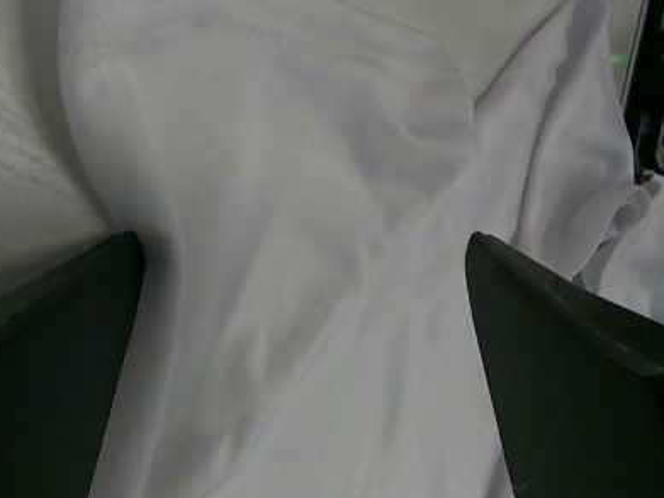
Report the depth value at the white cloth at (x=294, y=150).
Roughly 187mm from the viewpoint.

